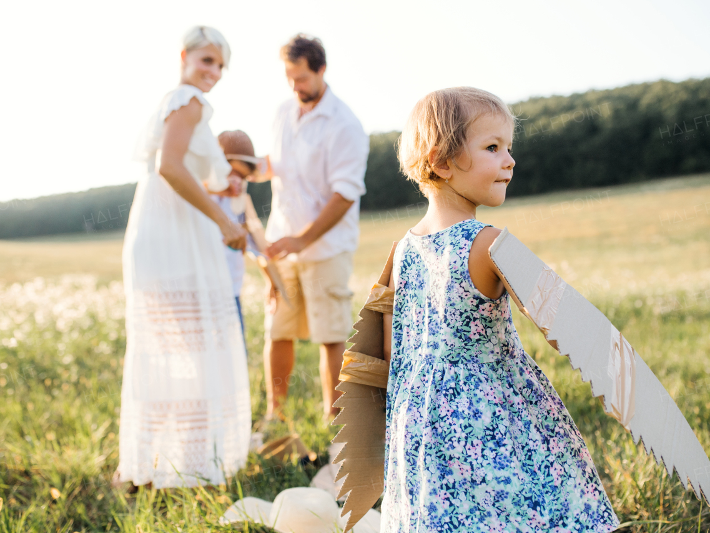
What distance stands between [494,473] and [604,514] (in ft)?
1.08

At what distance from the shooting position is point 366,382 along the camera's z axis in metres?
1.73

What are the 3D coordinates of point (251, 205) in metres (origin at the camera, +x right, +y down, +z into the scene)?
(-0.66, -0.39, 3.58)

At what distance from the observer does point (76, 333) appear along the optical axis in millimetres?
6012

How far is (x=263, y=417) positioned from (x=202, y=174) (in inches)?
67.9

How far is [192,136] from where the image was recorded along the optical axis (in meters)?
2.65

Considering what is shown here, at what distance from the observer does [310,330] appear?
3.46 metres

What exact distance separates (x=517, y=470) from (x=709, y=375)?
344 cm

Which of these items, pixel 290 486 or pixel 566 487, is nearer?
pixel 566 487

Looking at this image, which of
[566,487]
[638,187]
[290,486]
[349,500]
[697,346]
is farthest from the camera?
[638,187]

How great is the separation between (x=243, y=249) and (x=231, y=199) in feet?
2.26

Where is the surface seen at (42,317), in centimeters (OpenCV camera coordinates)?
(-381, 62, 686)

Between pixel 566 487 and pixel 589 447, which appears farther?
pixel 589 447

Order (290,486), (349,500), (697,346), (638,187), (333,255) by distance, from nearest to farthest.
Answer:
(349,500)
(290,486)
(333,255)
(697,346)
(638,187)

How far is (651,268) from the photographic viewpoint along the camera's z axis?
12264mm

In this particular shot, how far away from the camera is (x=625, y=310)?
655cm

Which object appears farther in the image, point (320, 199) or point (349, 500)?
point (320, 199)

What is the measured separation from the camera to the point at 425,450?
1.45 meters

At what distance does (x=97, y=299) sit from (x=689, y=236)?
15.8 m

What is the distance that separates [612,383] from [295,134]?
8.49 ft

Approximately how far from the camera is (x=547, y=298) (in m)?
1.26

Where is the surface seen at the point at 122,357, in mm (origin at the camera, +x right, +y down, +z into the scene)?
(-2228, 866, 5371)

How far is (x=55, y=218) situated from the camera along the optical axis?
26.9 metres
